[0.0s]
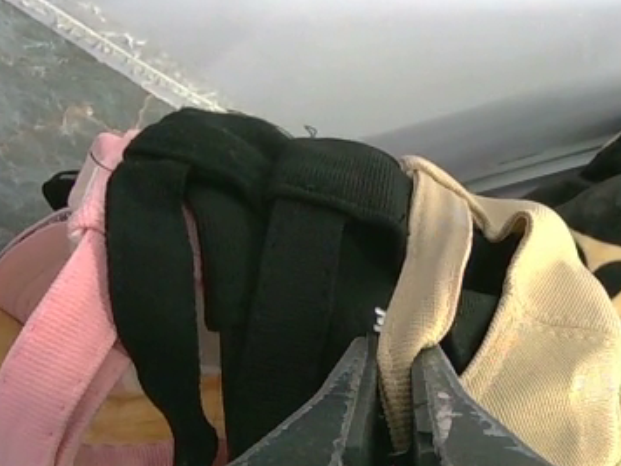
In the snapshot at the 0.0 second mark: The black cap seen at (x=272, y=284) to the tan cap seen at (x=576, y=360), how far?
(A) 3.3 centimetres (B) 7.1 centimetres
B
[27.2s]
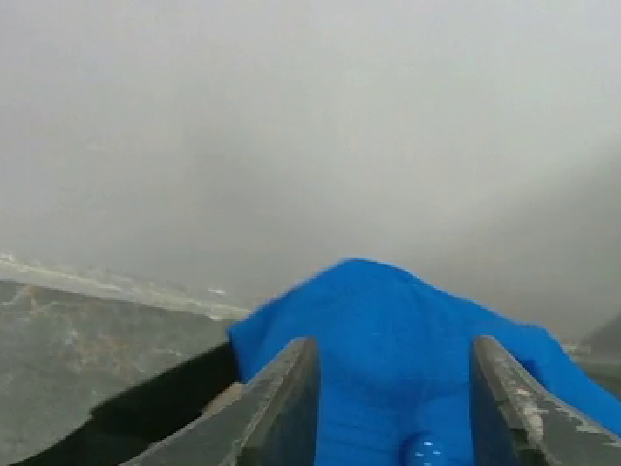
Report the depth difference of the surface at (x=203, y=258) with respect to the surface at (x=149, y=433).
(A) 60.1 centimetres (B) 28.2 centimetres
B
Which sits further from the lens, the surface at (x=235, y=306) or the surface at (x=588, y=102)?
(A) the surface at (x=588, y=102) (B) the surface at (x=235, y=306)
B
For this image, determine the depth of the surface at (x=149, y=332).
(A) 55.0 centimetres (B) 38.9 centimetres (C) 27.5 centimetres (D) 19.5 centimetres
A
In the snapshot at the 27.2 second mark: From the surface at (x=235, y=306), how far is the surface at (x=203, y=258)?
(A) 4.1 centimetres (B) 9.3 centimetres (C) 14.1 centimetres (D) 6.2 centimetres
D
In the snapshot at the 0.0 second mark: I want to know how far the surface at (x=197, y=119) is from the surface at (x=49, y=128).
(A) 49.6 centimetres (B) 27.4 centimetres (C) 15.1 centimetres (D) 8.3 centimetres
B
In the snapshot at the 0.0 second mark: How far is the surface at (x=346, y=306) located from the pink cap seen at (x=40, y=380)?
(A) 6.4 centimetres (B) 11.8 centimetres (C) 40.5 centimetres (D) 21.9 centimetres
A
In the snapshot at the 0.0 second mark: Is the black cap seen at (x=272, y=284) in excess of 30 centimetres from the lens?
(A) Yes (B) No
B
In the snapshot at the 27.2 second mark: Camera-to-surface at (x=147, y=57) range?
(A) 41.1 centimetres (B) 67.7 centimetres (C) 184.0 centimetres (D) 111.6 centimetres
A
